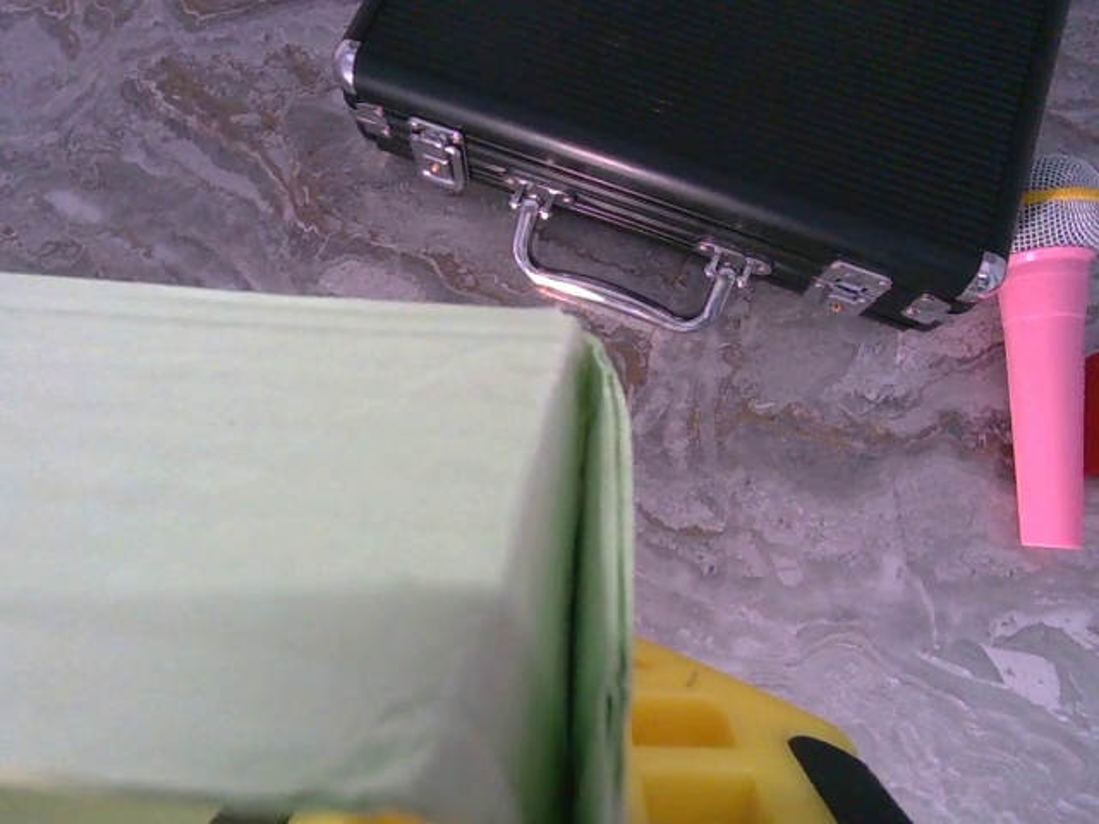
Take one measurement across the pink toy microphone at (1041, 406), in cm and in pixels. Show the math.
Physical size ~ 17.2 cm
Opposite edges: (1034, 545), (1055, 156)
Apparent size = sqrt((1055 - 1034)**2 + (545 - 156)**2) = 390 px
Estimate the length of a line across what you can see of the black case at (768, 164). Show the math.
Physical size ~ 26.3 cm
Opposite edges: (419, 164), (1029, 164)
Apparent size = 1029 - 419 = 610 px
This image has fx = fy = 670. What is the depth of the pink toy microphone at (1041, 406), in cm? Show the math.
Depth = focal length * physical size / apparent size = 670 * 17.2 / 390 = 29.5 cm
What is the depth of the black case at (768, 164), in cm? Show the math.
Depth = focal length * physical size / apparent size = 670 * 26.3 / 610 = 28.9 cm
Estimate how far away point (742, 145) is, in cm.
27.5
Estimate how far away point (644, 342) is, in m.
0.324
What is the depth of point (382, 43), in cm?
28.7
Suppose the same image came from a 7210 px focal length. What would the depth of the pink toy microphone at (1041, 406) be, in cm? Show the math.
Depth = focal length * physical size / apparent size = 7210 * 17.2 / 390 = 318.0 cm
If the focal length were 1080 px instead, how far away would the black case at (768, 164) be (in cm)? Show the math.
Depth = focal length * physical size / apparent size = 1080 * 26.3 / 610 = 46.6 cm
